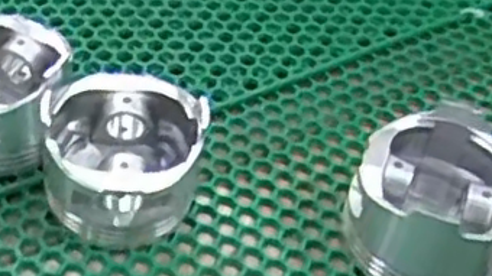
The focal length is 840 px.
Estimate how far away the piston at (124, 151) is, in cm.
40.1
